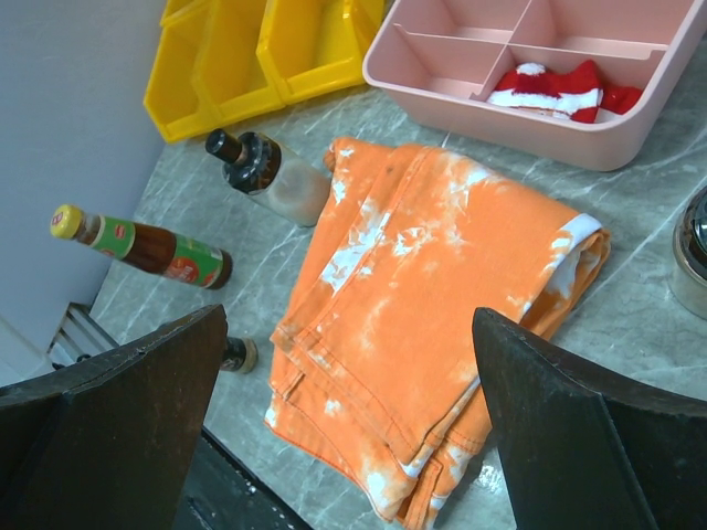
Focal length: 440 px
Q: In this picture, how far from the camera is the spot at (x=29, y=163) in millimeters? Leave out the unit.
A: 632
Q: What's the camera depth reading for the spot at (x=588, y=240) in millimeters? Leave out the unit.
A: 286
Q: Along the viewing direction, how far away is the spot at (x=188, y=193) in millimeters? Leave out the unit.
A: 642
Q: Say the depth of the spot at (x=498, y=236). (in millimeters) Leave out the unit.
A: 321
